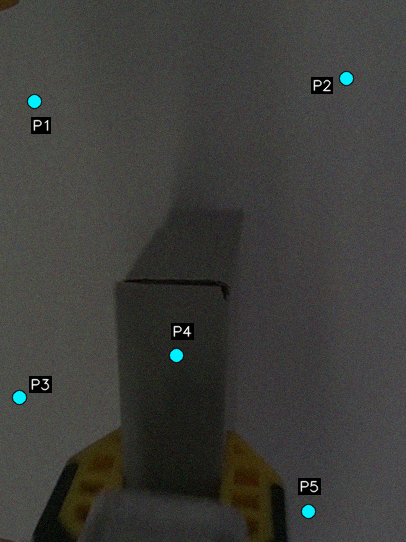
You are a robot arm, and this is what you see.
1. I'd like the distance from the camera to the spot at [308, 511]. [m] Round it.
0.46
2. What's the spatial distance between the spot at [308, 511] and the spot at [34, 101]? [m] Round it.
0.40
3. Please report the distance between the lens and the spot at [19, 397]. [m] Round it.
0.31
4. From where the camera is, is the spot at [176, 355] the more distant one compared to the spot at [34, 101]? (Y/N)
N
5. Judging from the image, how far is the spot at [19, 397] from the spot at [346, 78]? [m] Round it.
0.26
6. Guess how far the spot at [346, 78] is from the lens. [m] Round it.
0.28
